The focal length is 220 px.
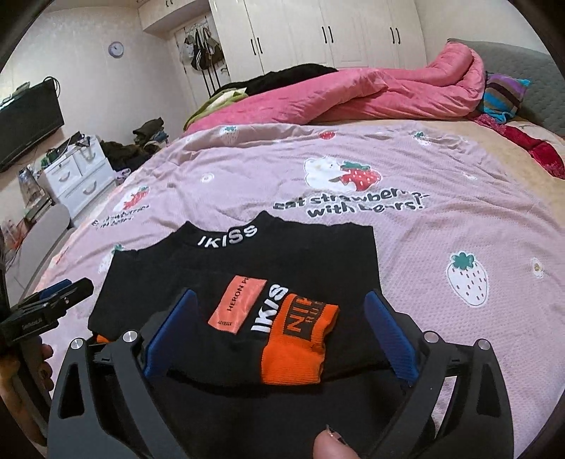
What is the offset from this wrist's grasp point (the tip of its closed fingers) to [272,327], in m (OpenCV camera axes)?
(-0.009, 0.050, 0.054)

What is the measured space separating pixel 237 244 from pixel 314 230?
0.104m

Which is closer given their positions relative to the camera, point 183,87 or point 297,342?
point 297,342

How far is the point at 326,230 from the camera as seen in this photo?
0.892 feet

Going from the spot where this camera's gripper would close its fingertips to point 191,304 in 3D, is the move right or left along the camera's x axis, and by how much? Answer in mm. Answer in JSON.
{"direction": "left", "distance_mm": 50}

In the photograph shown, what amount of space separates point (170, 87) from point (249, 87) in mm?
2378

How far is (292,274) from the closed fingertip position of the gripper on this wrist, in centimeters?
10.1

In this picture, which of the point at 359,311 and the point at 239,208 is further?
the point at 239,208

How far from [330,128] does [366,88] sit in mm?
309

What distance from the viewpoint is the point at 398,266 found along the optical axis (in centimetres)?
21.6

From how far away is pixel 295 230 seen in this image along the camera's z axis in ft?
0.931

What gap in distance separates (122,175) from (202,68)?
2090 mm

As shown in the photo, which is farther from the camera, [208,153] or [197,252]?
[208,153]

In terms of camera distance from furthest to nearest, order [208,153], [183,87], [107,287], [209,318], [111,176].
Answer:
[183,87] > [111,176] > [208,153] > [107,287] > [209,318]

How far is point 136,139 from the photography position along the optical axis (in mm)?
1790

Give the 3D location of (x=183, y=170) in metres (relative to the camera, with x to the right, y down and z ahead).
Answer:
(-0.271, -0.172, 0.545)

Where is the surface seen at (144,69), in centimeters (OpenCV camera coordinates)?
(-171.1, -204.7, 172.1)

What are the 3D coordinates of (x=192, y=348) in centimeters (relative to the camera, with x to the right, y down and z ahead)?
(-8.3, 11.0, 17.2)

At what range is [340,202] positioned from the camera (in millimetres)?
321

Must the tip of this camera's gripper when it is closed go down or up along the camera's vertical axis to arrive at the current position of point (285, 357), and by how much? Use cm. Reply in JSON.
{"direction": "down", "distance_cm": 6.5}

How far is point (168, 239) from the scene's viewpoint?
31.9 centimetres

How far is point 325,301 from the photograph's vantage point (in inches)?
7.67

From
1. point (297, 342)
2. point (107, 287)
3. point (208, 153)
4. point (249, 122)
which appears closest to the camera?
point (297, 342)

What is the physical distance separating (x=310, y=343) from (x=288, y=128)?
620 mm

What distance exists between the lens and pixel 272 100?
2.269ft

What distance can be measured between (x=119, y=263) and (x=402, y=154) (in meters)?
0.602

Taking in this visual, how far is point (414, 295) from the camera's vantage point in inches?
7.26
